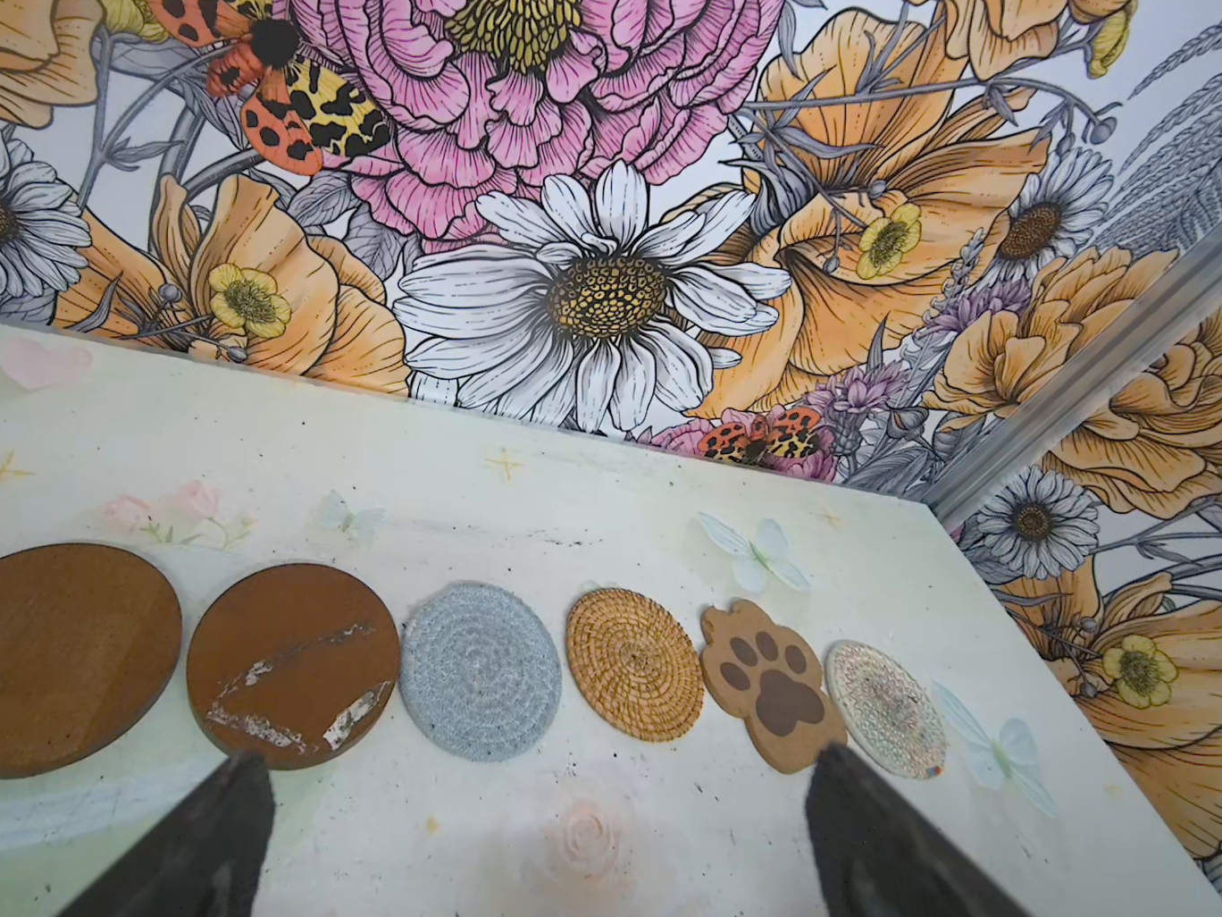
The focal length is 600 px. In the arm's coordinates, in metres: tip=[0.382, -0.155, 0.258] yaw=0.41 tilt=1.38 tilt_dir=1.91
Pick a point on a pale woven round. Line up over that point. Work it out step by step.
Pale woven round: at (633, 660)
Where the gripper would land: below the image
Gap right in the image ≈ 0.164 m
Gap up in the image ≈ 0.198 m
Image right, in the arm's axes = (cos(yaw), sin(yaw)) = (cos(0.41), sin(0.41)) = (0.917, 0.399)
Image up, in the arm's axes = (-sin(yaw), cos(yaw)) = (-0.399, 0.917)
Move = gap right × image right + gap up × image up = 0.164 × (0.917, 0.399) + 0.198 × (-0.399, 0.917) = (0.071, 0.247) m
Target = tip + move = (0.382, -0.155) + (0.071, 0.247) = (0.453, 0.092) m
Distance to move = √(0.071² + 0.247²) = 0.257 m
Lined up already (within 0.02 m)? 0.257 ≥ 0.02, so no
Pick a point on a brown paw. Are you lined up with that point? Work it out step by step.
Brown paw: at (758, 660)
Where the gripper would land: below the image
Gap right in the image ≈ 0.275 m
Gap up in the image ≈ 0.222 m
Image right, in the arm's axes = (cos(yaw), sin(yaw)) = (cos(0.41), sin(0.41)) = (0.917, 0.399)
Image up, in the arm's axes = (-sin(yaw), cos(yaw)) = (-0.399, 0.917)
Move = gap right × image right + gap up × image up = 0.275 × (0.917, 0.399) + 0.222 × (-0.399, 0.917) = (0.164, 0.313) m
Target = tip + move = (0.382, -0.155) + (0.164, 0.313) = (0.546, 0.158) m
Distance to move = √(0.164² + 0.313²) = 0.353 m
Lined up (within 0.02 m)? 0.353 ≥ 0.02, so no
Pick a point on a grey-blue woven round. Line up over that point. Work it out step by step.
Grey-blue woven round: at (479, 657)
Where the gripper would land: below the image
Gap right in the image ≈ 0.052 m
Gap up in the image ≈ 0.173 m
Image right, in the arm's axes = (cos(yaw), sin(yaw)) = (cos(0.41), sin(0.41)) = (0.917, 0.399)
Image up, in the arm's axes = (-sin(yaw), cos(yaw)) = (-0.399, 0.917)
Move = gap right × image right + gap up × image up = 0.052 × (0.917, 0.399) + 0.173 × (-0.399, 0.917) = (-0.021, 0.179) m
Target = tip + move = (0.382, -0.155) + (-0.021, 0.179) = (0.361, 0.024) m
Distance to move = √((-0.021)² + 0.179²) = 0.180 m
Lined up already (within 0.02 m)? 0.180 ≥ 0.02, so no
